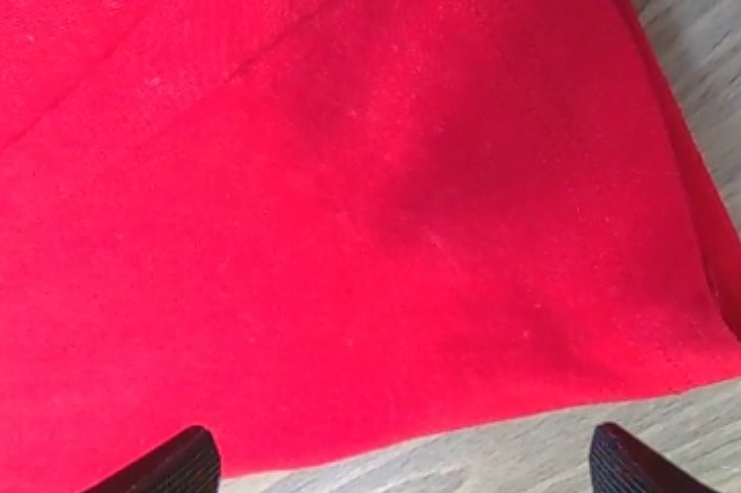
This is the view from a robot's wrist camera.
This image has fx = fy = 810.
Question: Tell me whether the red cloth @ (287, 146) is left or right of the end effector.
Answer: left

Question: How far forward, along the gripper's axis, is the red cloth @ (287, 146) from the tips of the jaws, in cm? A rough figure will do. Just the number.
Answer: 6

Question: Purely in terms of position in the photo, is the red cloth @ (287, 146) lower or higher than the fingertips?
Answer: higher

